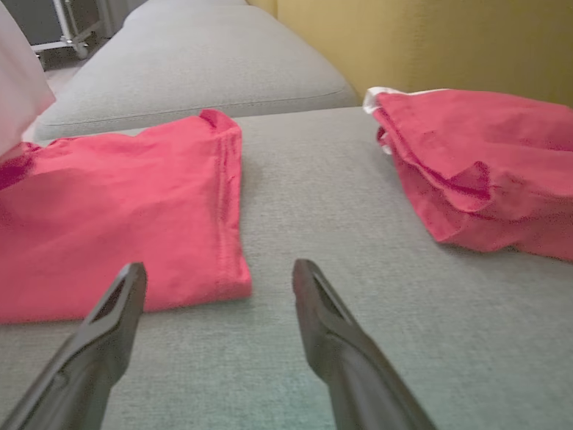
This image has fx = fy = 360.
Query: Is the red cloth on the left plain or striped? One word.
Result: Plain
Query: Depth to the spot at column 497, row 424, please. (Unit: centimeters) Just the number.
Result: 14.8
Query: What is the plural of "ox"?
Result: It is "oxen".
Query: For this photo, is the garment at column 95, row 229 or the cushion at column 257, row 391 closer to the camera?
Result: cushion
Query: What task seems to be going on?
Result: The gripper seems to be handling or folding red cloth on a grey sofa.
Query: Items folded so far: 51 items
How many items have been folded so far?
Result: So far, 51 items have been folded.
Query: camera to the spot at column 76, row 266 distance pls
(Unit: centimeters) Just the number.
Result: 16.9
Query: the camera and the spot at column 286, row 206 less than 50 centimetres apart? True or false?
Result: True
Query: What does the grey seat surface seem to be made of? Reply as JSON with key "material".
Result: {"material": "fabric"}
